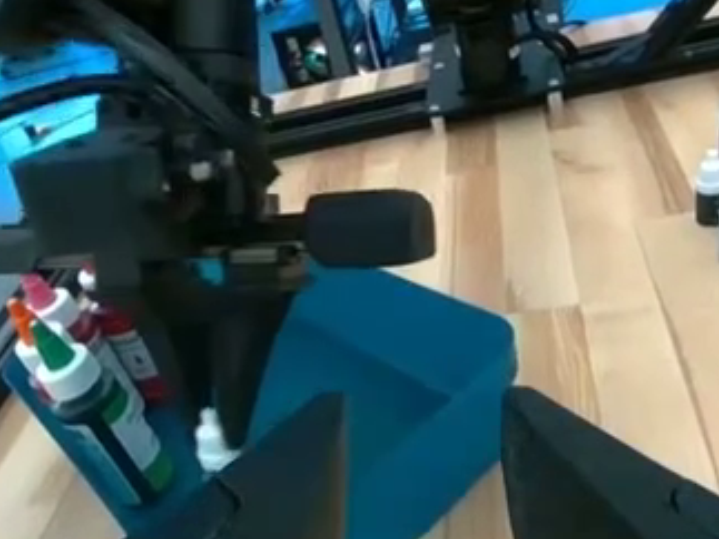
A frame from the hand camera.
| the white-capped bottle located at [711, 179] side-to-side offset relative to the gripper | Right by 202 millimeters. |
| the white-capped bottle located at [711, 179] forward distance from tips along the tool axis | 343 millimeters. |
